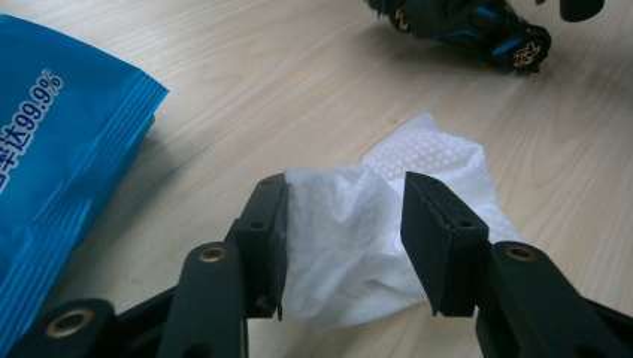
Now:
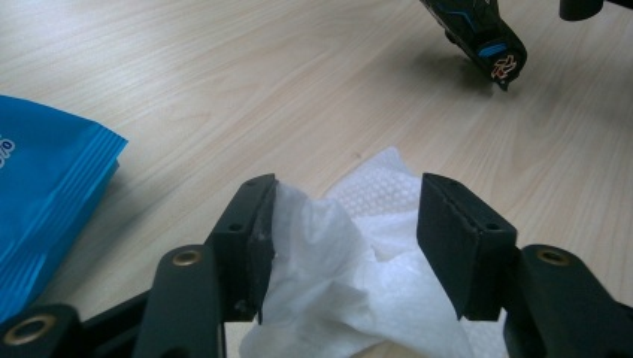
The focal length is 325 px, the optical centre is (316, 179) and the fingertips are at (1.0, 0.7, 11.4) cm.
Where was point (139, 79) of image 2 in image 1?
[169, 39]
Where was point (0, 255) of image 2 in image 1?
[51, 194]
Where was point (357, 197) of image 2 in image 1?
[396, 160]
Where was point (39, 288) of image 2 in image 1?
[85, 232]
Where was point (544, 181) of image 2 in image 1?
[586, 153]
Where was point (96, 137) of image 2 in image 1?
[139, 84]
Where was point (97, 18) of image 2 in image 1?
out of view
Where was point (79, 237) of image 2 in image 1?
[117, 189]
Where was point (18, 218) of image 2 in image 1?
[66, 159]
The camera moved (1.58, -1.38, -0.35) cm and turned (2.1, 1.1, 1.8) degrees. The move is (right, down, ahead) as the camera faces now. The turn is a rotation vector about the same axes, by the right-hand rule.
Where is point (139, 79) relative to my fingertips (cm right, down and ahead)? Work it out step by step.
Match in image 1: (169, 39)
Lens distortion: small
Corrected for the turn = (169, 39) rotated by (-2.1, -1.1, -1.8) degrees = (160, 56)
Disparity in y = 56 - 79 = -23 px
Pixels from centre = 56 - 179 = -123 px
Depth = (focal length × move down - pixels from centre × move ahead) / disparity = (325 × (-1.38) - (-123) × (-0.35)) / (-23) = (-448.5 - 43.05) / (-23) = -491.55 / (-23) = 21.4 cm
Right of the camera = (x - centre x) × depth / focal length = (139 - 316) × 21.4 / 325 = -11.7 cm
Down from the camera = (y - centre y) × depth / focal length = (79 - 179) × 21.4 / 325 = -6.6 cm
From the fingertips = (right, down, depth) - fingertips = (-11.7, -6.6, 21.4) - (1.0, 0.7, 11.4) = (-12.7, -7.3, 10.0) cm
Would closing now pinch that exact spot? no
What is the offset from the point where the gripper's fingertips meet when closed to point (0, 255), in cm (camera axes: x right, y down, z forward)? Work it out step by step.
Match in image 1: (51, 194)
Lens distortion: small
Corrected for the turn = (51, 194) rotated by (-2.1, -1.1, -1.8) degrees = (40, 215)
Disparity in x = 40 - 0 = 40 px
Pixels from centre = 40 - 316 = -276 px
Depth = (focal length × move right - pixels from centre × move ahead) / disparity = (325 × 1.58 - (-276) × (-0.35)) / 40 = (513.5 - 96.6) / 40 = 416.9 / 40 = 10.4 cm
Right of the camera = (x - centre x) × depth / focal length = (0 - 316) × 10.4 / 325 = -10.1 cm
Down from the camera = (y - centre y) × depth / focal length = (255 - 179) × 10.4 / 325 = 2.4 cm
From the fingertips = (right, down, depth) - fingertips = (-10.1, 2.4, 10.4) - (1.0, 0.7, 11.4) = (-11.1, 1.7, -1.0) cm
Would closing now pinch that exact spot? no
